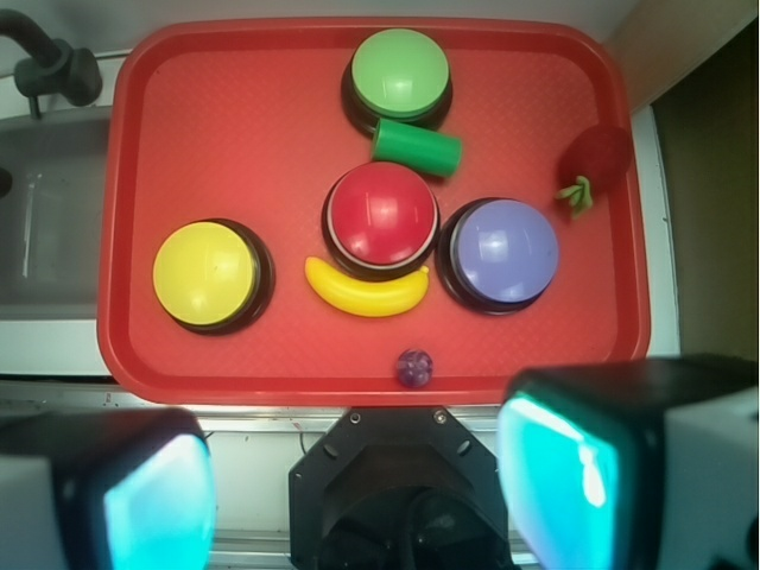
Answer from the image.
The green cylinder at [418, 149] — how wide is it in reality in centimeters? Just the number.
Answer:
2.7
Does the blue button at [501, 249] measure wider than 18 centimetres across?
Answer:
No.
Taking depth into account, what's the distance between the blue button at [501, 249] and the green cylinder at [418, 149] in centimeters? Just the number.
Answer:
8.9
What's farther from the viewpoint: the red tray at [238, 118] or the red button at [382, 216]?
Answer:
red tray
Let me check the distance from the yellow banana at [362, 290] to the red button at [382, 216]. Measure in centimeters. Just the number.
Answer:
5.1
